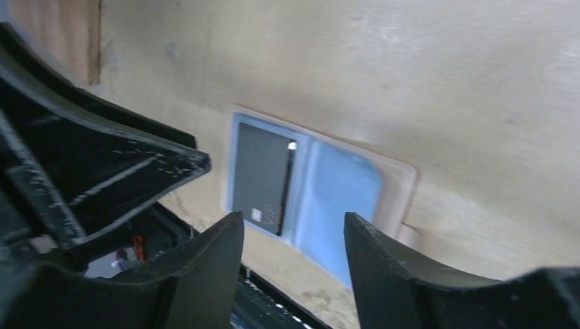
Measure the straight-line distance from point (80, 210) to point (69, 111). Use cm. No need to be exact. 5 centimetres.
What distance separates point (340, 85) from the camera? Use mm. 199 millimetres.
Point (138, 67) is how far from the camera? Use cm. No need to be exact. 32 centimetres.
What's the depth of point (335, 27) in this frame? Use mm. 191 millimetres.
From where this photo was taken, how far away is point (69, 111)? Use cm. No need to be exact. 14 centimetres.
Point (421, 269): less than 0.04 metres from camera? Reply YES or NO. NO.
